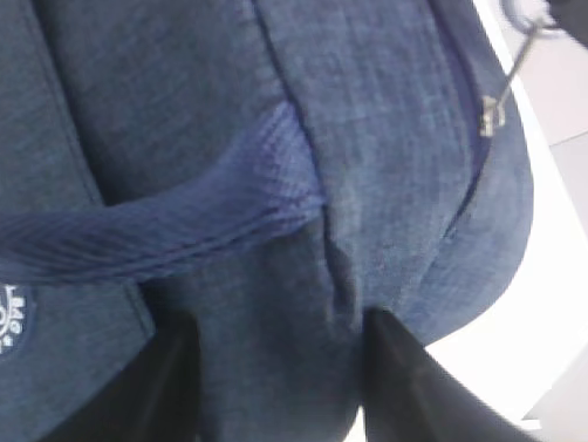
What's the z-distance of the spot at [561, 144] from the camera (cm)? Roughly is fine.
about 171 centimetres
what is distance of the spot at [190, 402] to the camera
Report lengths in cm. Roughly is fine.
about 11 centimetres
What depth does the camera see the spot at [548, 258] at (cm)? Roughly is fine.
about 61 centimetres
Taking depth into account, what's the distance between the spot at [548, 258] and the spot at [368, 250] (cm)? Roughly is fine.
about 55 centimetres
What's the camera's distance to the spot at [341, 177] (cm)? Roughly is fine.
about 11 centimetres
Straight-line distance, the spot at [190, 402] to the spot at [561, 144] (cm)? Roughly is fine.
about 181 centimetres
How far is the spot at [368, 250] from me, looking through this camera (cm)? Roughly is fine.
about 11 centimetres
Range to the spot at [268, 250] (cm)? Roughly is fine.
about 11 centimetres
